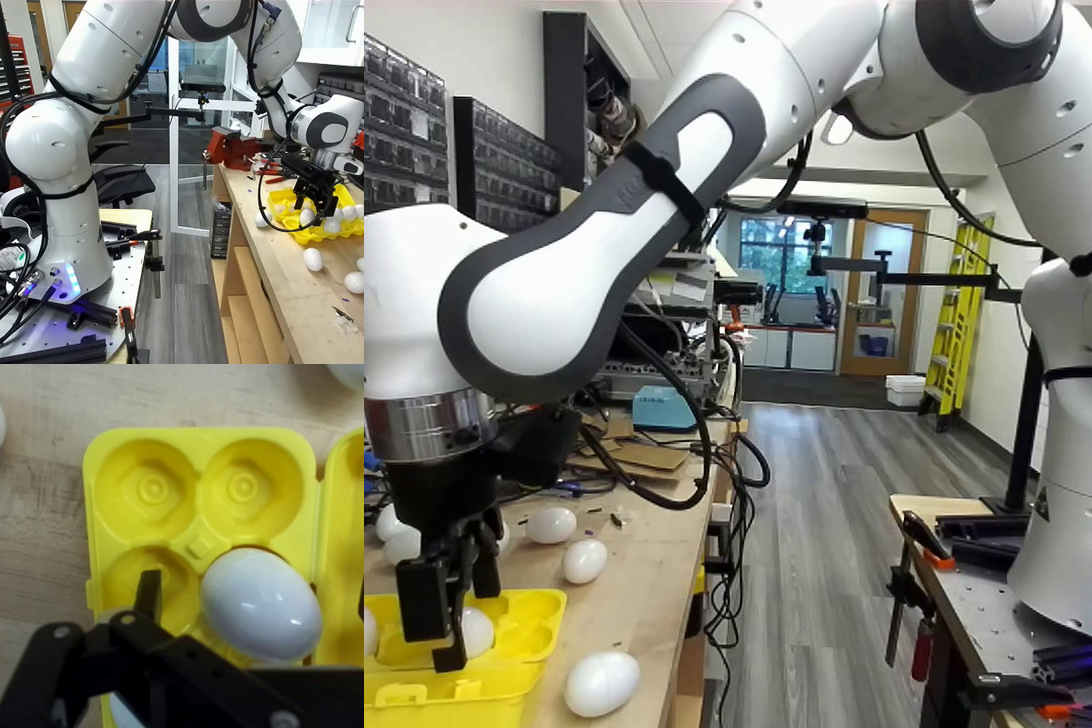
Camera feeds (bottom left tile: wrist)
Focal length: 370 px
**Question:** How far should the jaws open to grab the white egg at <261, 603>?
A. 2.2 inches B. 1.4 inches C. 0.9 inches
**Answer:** A

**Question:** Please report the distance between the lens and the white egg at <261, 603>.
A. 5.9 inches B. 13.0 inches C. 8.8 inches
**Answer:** A

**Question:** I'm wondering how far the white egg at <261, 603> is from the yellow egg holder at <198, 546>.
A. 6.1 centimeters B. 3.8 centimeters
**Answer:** B

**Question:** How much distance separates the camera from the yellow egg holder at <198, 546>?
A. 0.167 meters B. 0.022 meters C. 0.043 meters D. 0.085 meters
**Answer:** A

